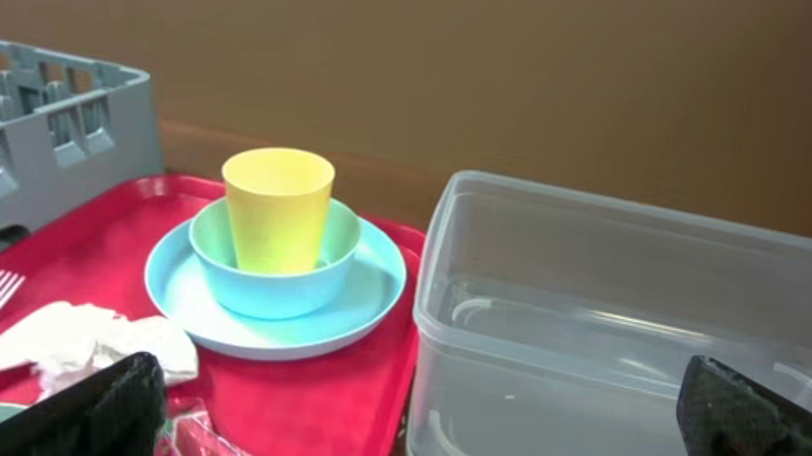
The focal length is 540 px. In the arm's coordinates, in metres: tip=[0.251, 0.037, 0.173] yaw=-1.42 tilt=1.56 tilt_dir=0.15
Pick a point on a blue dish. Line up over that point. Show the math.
Blue dish: at (275, 281)
Where the gripper would land: below the picture
Error right in the picture: about -0.072 m
Error up in the picture: about 0.203 m
Picture right, in the arm's axes = (cos(yaw), sin(yaw)) = (cos(-1.42), sin(-1.42)) = (0.150, -0.989)
Picture up, in the arm's axes = (-sin(yaw), cos(yaw)) = (0.989, 0.150)
Move = error right * picture right + error up * picture up = -0.072 * (0.150, -0.989) + 0.203 * (0.989, 0.150) = (0.190, 0.102) m
New position = tip + move = (0.251, 0.037) + (0.190, 0.102) = (0.441, 0.139) m
Distance to move = sqrt(0.190^2 + 0.102^2) = 0.216 m
Lined up before moving (within 0.02 m)? 0.216 >= 0.02, so no
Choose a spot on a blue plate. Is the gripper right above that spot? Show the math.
Blue plate: at (369, 303)
Where the gripper would land: below the picture
Error right in the picture: about -0.013 m
Error up in the picture: about 0.242 m
Picture right, in the arm's axes = (cos(yaw), sin(yaw)) = (cos(-1.42), sin(-1.42)) = (0.150, -0.989)
Picture up, in the arm's axes = (-sin(yaw), cos(yaw)) = (0.989, 0.150)
Move = error right * picture right + error up * picture up = -0.013 * (0.150, -0.989) + 0.242 * (0.989, 0.150) = (0.237, 0.049) m
New position = tip + move = (0.251, 0.037) + (0.237, 0.049) = (0.488, 0.086) m
Distance to move = sqrt(0.237^2 + 0.049^2) = 0.242 m
Lined up (within 0.02 m)? 0.242 >= 0.02, so no
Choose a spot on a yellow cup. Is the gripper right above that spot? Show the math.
Yellow cup: at (280, 210)
Where the gripper would land: below the picture
Error right in the picture: about -0.078 m
Error up in the picture: about 0.233 m
Picture right, in the arm's axes = (cos(yaw), sin(yaw)) = (cos(-1.42), sin(-1.42)) = (0.150, -0.989)
Picture up, in the arm's axes = (-sin(yaw), cos(yaw)) = (0.989, 0.150)
Move = error right * picture right + error up * picture up = -0.078 * (0.150, -0.989) + 0.233 * (0.989, 0.150) = (0.219, 0.112) m
New position = tip + move = (0.251, 0.037) + (0.219, 0.112) = (0.470, 0.149) m
Distance to move = sqrt(0.219^2 + 0.112^2) = 0.246 m
Lined up (within 0.02 m)? 0.246 >= 0.02, so no
